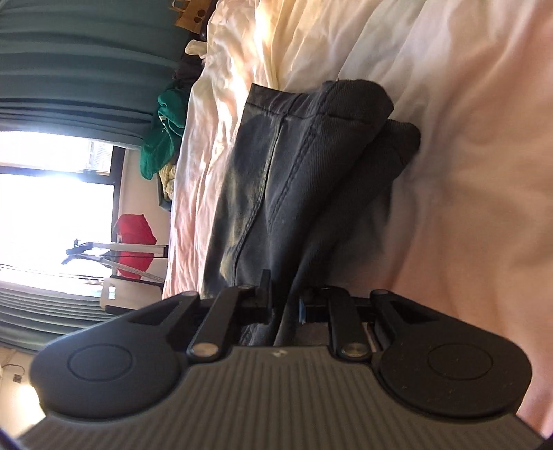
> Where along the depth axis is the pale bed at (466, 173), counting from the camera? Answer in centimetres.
Estimated at 11.3 centimetres.
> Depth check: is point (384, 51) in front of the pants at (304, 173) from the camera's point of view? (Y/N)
N.
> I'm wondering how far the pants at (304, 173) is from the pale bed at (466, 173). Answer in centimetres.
Approximately 9.1 centimetres.
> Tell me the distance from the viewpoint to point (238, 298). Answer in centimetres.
8.9 centimetres.
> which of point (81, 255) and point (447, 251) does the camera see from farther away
I'd go with point (81, 255).
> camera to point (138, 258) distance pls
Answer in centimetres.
That's 127.7 centimetres.
